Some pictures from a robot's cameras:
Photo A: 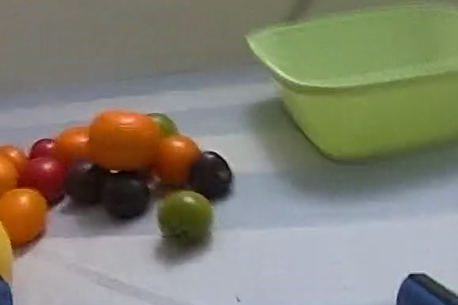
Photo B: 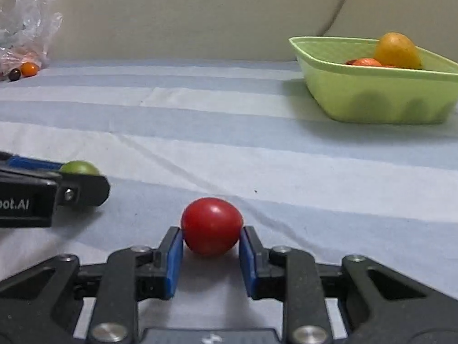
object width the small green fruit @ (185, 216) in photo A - 0.026 m
